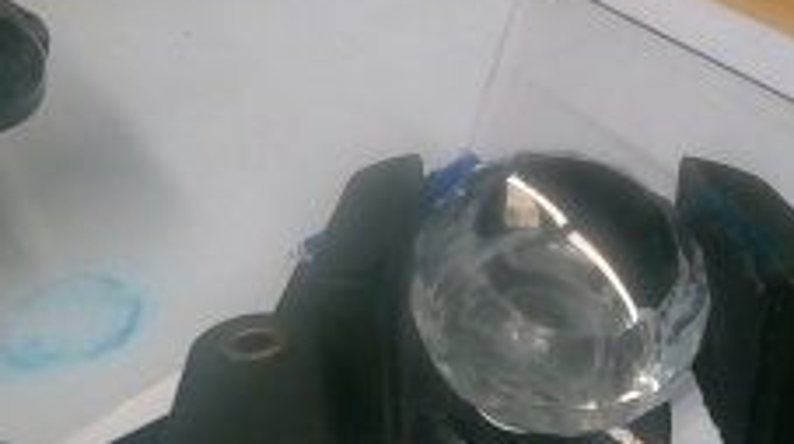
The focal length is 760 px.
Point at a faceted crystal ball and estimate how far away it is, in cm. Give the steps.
Pixel: (557, 274)
Edges: (541, 432), (578, 159)
Apparent span = sqrt((578 - 541)**2 + (432 - 159)**2) = 275 px
Actual span ~ 3.3 cm
Depth = focal length * actual span / apparent span = 760 * 3.3 / 275 = 9.1 cm
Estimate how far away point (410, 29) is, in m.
0.441
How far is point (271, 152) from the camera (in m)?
0.356
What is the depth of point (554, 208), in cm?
9.2
